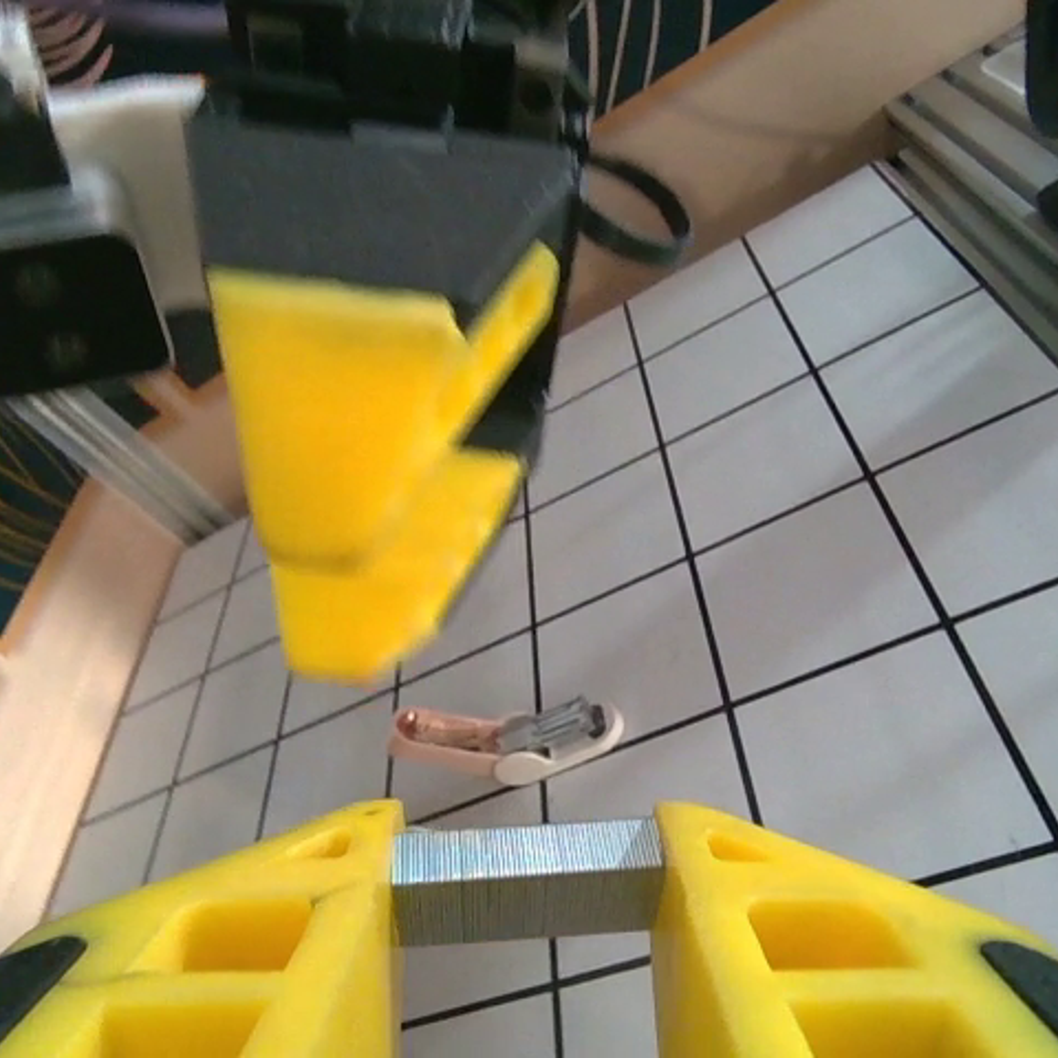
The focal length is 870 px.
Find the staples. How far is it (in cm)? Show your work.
Location: (523, 878)
Edges: (525, 827), (530, 937)
Apparent size = √((530 − 525)² + (937 − 827)²) = 110 px
True size ≈ 1.1 cm
Distance = focal length × true size / apparent size = 870 × 1.1 / 110 = 8.7 cm
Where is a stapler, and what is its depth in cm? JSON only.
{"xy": [508, 735], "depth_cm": 43.3}
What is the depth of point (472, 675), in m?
0.511
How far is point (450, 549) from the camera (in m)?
0.168
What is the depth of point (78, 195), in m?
0.167
